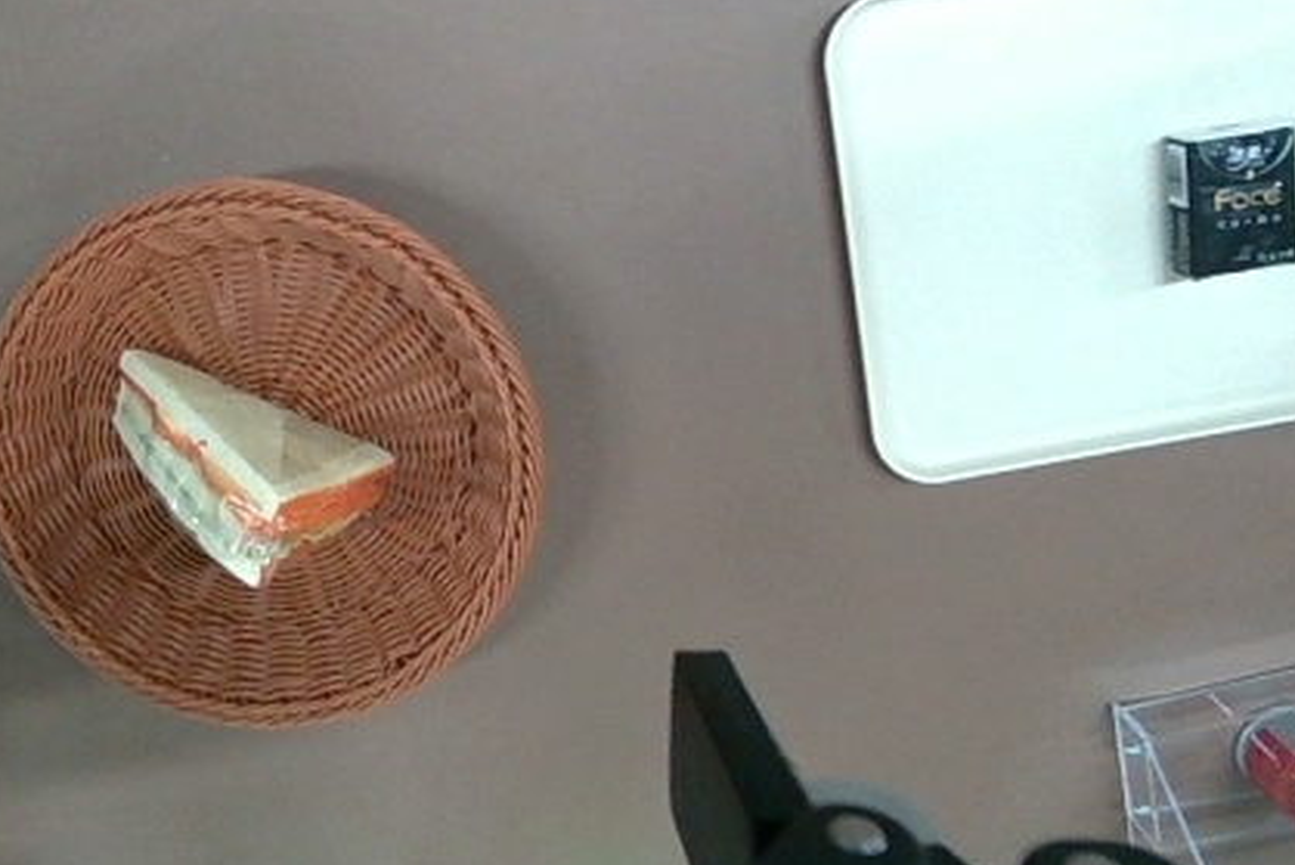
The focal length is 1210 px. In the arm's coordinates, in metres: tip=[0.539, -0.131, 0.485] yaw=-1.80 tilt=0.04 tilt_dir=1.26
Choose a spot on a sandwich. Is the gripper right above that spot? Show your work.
Sandwich: at (249, 463)
Spot straight below the gripper: (482, 227)
Gap right in the picture ≈ -0.104 m
Gap up in the picture ≈ -0.094 m
Picture right, in the arm's axes = (cos(yaw), sin(yaw)) = (cos(-1.80), sin(-1.80)) = (-0.227, -0.974)
Picture up, in the arm's axes = (-sin(yaw), cos(yaw)) = (0.974, -0.227)
Move = gap right × picture right + gap up × picture up = -0.104 × (-0.227, -0.974) + (-0.094) × (0.974, -0.227) = (-0.068, 0.123) m
Goal = tip + move = (0.539, -0.131) + (-0.068, 0.123) = (0.471, -0.008) m
Distance to move = √((-0.068)² + 0.123²) = 0.141 m
Lined up (within 0.02 m)? 0.141 ≥ 0.02, so no
